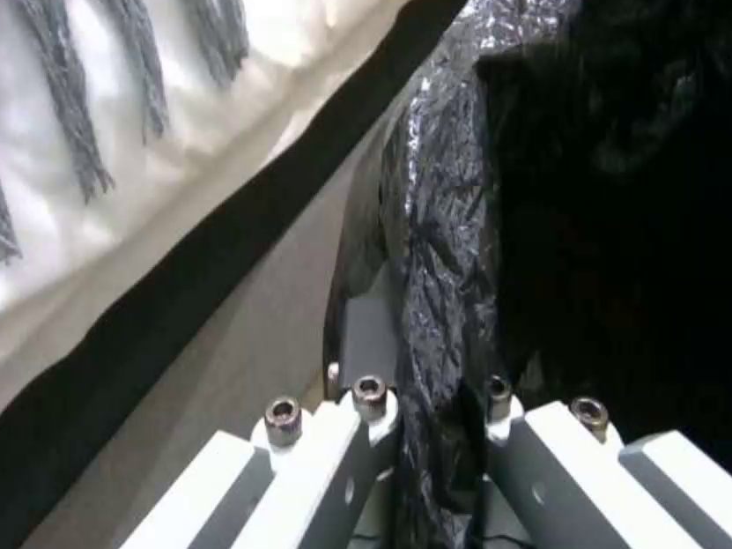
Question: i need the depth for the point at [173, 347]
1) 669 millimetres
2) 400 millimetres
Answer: 2)

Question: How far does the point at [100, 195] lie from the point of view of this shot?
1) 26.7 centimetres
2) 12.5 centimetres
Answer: 1)

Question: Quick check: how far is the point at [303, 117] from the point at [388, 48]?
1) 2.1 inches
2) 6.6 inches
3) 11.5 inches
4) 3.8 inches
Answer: 3)

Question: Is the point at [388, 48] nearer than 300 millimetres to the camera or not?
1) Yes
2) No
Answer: 2)

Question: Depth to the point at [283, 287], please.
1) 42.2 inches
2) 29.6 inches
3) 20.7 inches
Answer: 3)

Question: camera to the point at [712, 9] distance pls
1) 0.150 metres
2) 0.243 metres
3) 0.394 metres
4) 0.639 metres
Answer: 1)

